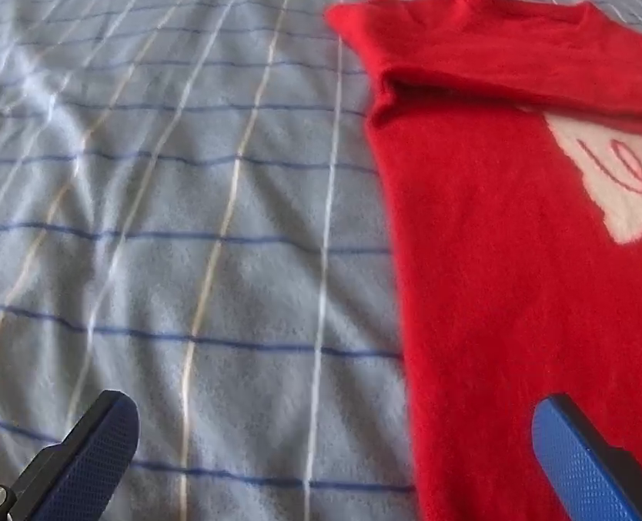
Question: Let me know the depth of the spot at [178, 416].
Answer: 162 mm.

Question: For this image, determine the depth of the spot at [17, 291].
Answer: 187 mm.

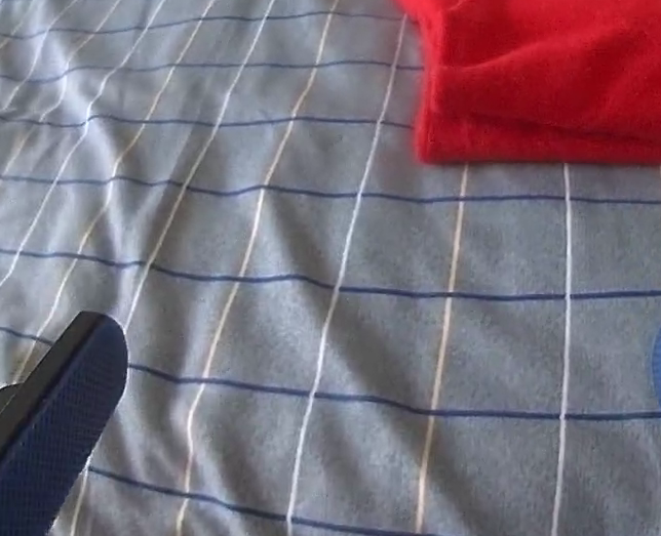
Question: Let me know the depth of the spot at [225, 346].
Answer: 269 mm.

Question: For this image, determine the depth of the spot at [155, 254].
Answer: 304 mm.

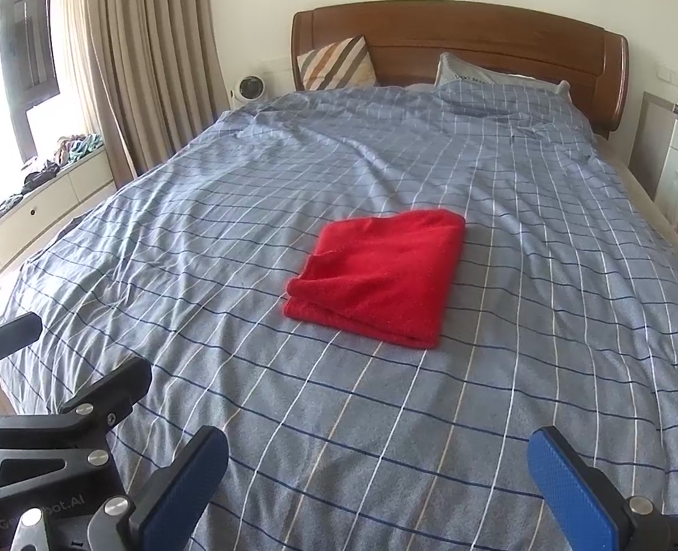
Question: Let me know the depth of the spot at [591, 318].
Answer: 365 mm.

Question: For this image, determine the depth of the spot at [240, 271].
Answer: 500 mm.

